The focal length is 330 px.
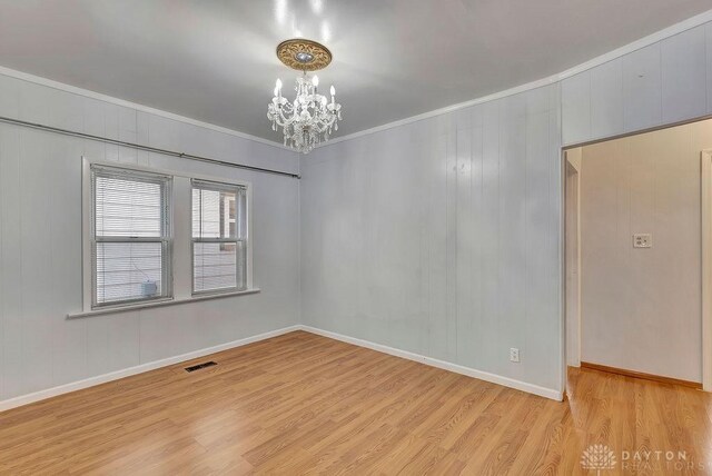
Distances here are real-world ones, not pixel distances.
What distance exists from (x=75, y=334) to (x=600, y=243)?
519 centimetres

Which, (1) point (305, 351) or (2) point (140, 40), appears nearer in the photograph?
(2) point (140, 40)

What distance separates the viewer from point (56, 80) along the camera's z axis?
2.84 meters

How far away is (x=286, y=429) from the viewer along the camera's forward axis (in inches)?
93.4

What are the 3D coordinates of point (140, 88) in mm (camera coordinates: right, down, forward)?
(-1939, -1348, 2977)

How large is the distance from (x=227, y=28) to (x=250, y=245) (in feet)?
8.63

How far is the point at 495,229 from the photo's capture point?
10.2 feet

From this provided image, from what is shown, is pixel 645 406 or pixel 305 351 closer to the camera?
pixel 645 406

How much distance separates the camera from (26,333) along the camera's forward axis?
8.98 feet

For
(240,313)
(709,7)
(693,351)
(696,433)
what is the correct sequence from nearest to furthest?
(709,7) < (696,433) < (693,351) < (240,313)

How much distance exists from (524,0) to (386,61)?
98cm

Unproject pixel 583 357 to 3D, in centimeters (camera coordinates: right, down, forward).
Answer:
(244, 128, 354)

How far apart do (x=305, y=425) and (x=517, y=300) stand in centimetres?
208

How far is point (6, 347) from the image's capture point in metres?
2.65

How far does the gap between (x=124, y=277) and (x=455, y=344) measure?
11.2 feet

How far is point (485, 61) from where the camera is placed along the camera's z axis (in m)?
2.55

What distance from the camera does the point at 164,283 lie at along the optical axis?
359cm

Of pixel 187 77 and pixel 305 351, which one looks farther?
pixel 305 351

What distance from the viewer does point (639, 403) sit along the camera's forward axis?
2730 mm

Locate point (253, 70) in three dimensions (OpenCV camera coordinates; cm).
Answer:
(-83, -135, 267)

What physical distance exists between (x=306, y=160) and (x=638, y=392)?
4503mm

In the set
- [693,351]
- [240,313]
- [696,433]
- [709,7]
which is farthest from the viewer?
[240,313]

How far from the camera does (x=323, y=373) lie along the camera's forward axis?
3371 millimetres
